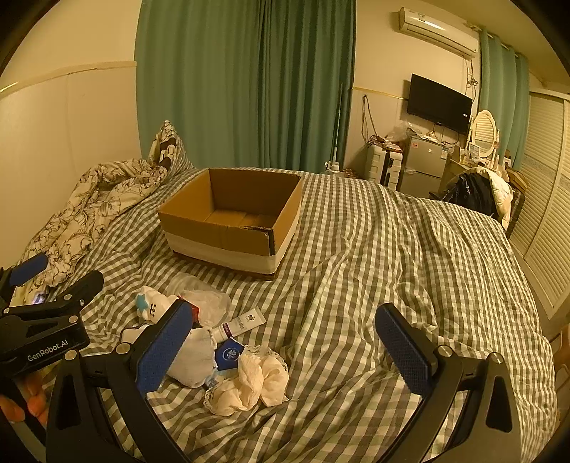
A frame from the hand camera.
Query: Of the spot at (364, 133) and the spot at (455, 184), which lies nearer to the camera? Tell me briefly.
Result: Should be the spot at (455, 184).
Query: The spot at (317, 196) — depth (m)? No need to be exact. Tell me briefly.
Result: I'd estimate 0.57 m.
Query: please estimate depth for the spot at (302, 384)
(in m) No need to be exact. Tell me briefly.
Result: 0.21 m, roughly.
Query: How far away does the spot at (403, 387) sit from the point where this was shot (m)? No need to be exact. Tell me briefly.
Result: Somewhere near 0.16 m.
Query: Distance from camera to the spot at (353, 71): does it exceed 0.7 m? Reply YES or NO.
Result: YES
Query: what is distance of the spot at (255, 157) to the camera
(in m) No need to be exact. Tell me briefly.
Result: About 2.23 m from the camera.
